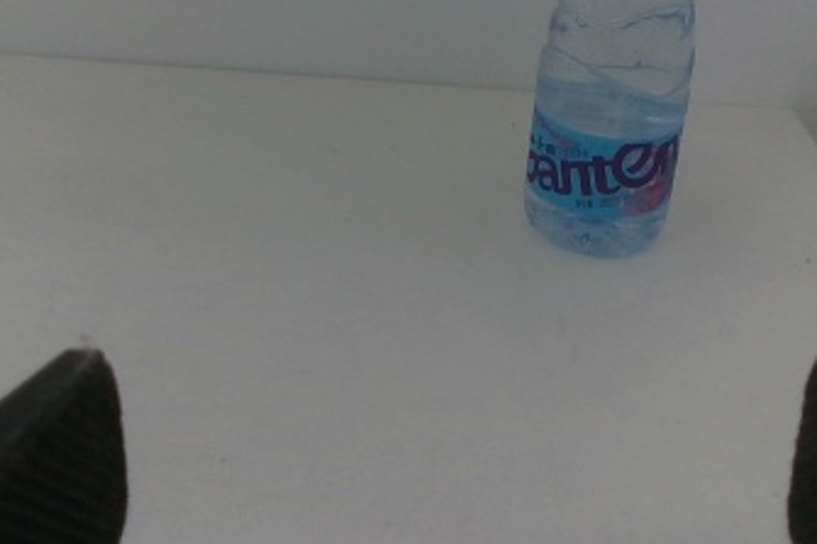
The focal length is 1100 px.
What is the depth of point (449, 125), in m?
0.61
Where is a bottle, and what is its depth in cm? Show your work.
Location: (615, 64)
Endpoints: (545, 47), (691, 71)
Span in the image = sqrt((691 - 545)**2 + (71 - 47)**2) = 148 px
Physical span ~ 6.1 cm
Depth = focal length * physical span / span in the image = 1100 * 6.1 / 148 = 45.3 cm
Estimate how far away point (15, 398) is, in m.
0.10
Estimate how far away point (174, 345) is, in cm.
41.8
